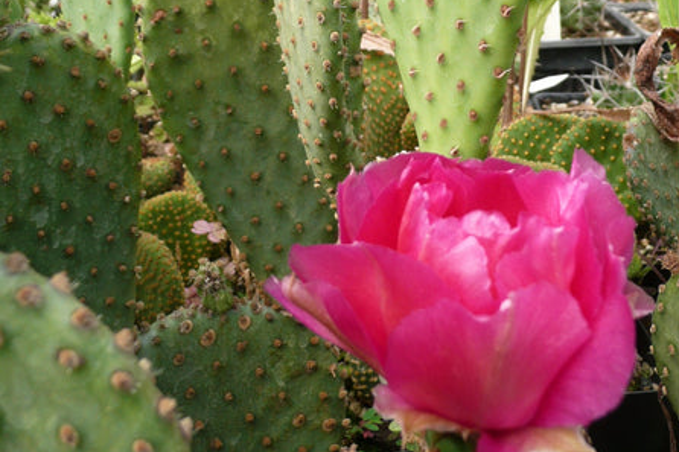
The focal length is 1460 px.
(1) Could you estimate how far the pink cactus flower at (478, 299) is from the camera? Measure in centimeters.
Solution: 28 cm
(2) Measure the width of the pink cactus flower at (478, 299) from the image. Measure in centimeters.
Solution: 7 cm
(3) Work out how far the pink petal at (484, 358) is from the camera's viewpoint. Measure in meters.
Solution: 0.27 m
